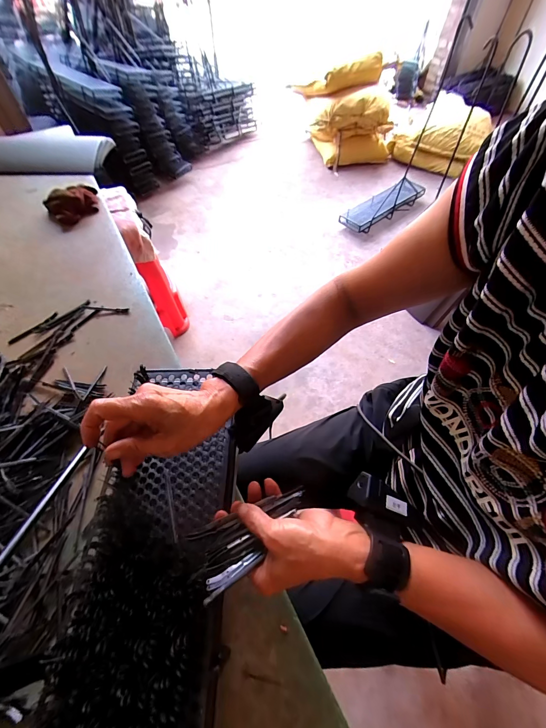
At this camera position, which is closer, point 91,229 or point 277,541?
point 277,541

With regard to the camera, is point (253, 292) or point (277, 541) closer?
point (277, 541)

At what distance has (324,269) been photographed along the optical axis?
148.7 centimetres

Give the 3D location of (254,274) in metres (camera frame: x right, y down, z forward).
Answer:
(-0.087, -0.413, 1.423)

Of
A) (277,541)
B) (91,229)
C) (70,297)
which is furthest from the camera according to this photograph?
(91,229)

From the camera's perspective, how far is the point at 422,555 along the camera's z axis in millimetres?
273

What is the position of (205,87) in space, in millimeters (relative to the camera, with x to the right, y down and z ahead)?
(-360, -1480, 1645)

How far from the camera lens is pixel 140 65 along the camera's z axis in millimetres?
1353

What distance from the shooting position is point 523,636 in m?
0.232

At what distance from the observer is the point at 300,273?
1446 millimetres

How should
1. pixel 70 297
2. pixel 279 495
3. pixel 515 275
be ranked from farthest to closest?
pixel 70 297, pixel 279 495, pixel 515 275

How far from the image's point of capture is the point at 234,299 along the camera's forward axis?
1.381 m

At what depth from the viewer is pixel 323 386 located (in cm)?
115.5

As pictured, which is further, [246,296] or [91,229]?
[246,296]

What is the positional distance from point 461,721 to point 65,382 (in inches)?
43.77

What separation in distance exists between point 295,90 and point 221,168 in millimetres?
560

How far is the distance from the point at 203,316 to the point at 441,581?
120.5 centimetres

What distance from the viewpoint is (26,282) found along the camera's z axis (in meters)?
0.646

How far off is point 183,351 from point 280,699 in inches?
41.72

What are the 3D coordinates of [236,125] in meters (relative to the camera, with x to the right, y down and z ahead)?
(-0.219, -1.423, 1.836)

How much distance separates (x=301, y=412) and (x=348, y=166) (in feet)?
5.350

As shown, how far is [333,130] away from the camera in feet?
5.792

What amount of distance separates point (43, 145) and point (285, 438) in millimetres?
1170
